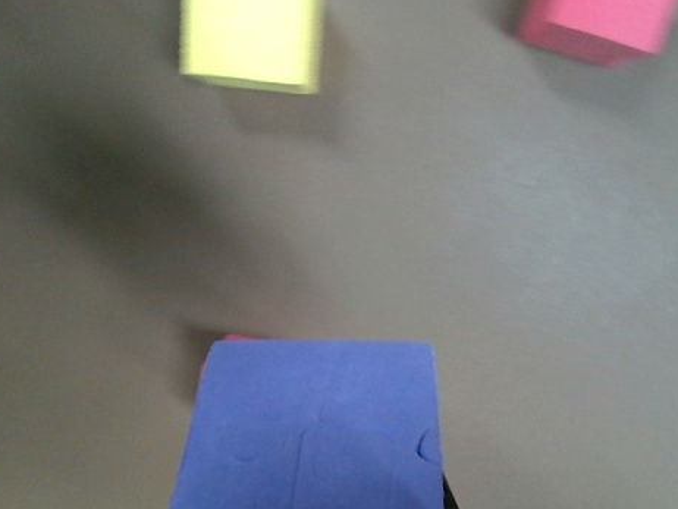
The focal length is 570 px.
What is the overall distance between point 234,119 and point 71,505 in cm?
31.3

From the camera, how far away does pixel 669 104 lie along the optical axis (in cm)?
35.7

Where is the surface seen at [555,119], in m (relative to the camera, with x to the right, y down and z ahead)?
(0.139, -0.086, 0.362)

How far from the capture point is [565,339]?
38.6cm

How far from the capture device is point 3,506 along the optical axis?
429 mm

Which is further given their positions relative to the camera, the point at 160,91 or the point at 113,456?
the point at 113,456

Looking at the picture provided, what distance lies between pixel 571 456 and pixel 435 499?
1.111ft

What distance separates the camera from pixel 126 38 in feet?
1.201

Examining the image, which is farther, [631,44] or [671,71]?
[671,71]

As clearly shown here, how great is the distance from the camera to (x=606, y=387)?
1.282ft

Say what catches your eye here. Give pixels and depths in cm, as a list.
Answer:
- purple block (311, 473): 11.8 cm

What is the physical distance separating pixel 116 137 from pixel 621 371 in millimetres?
379

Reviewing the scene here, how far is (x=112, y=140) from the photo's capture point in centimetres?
37.8

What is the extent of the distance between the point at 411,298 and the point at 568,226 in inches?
4.52

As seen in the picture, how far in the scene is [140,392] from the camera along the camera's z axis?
40.8cm

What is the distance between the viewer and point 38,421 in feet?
1.363

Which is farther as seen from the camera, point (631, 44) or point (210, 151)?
point (210, 151)

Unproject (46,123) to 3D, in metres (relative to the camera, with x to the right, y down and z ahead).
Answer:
(-0.190, -0.085, 0.378)
